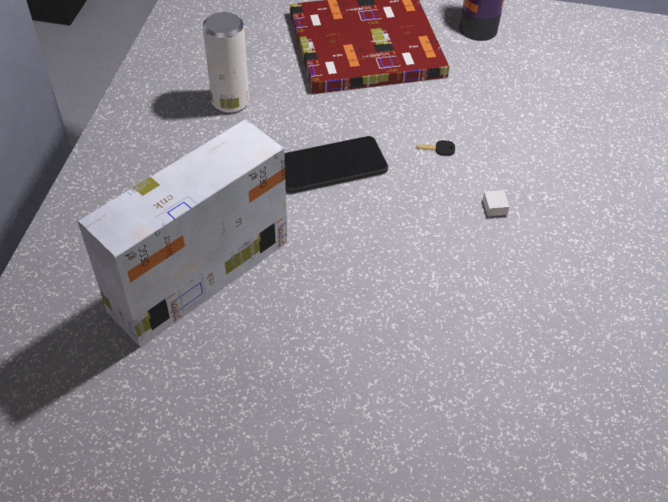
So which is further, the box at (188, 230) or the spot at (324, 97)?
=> The spot at (324, 97).
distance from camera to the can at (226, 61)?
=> 1.11 meters.
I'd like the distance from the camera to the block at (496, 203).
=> 1.07 meters.
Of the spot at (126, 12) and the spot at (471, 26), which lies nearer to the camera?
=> The spot at (471, 26).
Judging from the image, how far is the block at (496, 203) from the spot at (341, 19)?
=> 0.42 meters.
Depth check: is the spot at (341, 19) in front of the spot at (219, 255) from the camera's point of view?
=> No.
